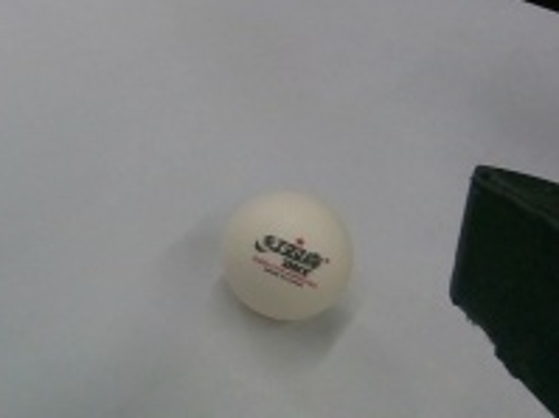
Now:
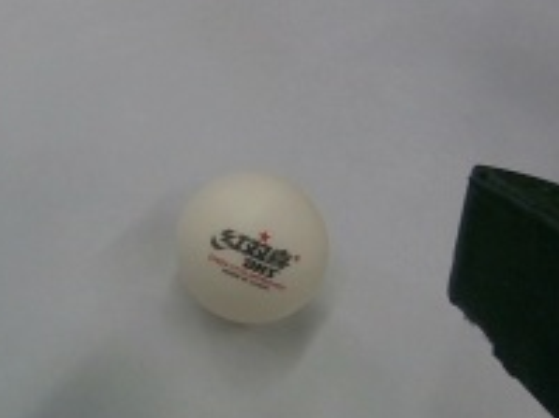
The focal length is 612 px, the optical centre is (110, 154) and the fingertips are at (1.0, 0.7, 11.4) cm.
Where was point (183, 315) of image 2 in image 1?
[226, 313]
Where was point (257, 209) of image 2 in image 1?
[293, 218]
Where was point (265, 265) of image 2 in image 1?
[300, 265]
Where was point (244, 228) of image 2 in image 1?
[283, 234]
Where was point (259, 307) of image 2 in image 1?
[295, 303]
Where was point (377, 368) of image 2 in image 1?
[396, 364]
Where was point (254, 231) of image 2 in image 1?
[291, 237]
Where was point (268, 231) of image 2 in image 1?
[303, 237]
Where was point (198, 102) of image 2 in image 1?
[233, 136]
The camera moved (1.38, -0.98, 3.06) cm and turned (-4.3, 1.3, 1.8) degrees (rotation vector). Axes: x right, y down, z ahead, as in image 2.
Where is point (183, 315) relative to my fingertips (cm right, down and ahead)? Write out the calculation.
In image 1: (226, 313)
Lens distortion: small
Without the rotation = (226, 313) rotated by (4.3, -1.3, -1.8) degrees = (214, 261)
Disparity in y = 261 − 315 = -54 px
Pixels from centre = 261 − 154 = 107 px
Depth = (focal length × move down − pixels from centre × move ahead) / disparity = (612 × (-0.98) − 107 × 3.06) / (-54) = (-599.76 − 327.42) / (-54) = -927.18 / (-54) = 17.2 cm
Right of the camera = (x − centre x) × depth / focal length = (183 − 110) × 17.2 / 612 = 2.1 cm
Down from the camera = (y − centre y) × depth / focal length = (315 − 154) × 17.2 / 612 = 4.5 cm
Offset = (right, down, depth) − fingertips = (2.1, 4.5, 17.2) − (1.0, 0.7, 11.4) = (1.1, 3.8, 5.8) cm
Is that point where the fingertips would close? no
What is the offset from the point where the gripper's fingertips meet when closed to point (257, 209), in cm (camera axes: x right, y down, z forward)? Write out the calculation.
In image 1: (293, 218)
Lens distortion: small
Without the rotation = (293, 218) rotated by (4.3, -1.3, -1.8) degrees = (278, 166)
Disparity in y = 166 − 209 = -43 px
Pixels from centre = 166 − 154 = 12 px
Depth = (focal length × move down − pixels from centre × move ahead) / disparity = (612 × (-0.98) − 12 × 3.06) / (-43) = (-599.76 − 36.72) / (-43) = -636.48 / (-43) = 14.8 cm
Right of the camera = (x − centre x) × depth / focal length = (257 − 110) × 14.8 / 612 = 3.6 cm
Down from the camera = (y − centre y) × depth / focal length = (209 − 154) × 14.8 / 612 = 1.3 cm
Offset = (right, down, depth) − fingertips = (3.6, 1.3, 14.8) − (1.0, 0.7, 11.4) = (2.6, 0.6, 3.4) cm
Is that point where the fingertips would close? no
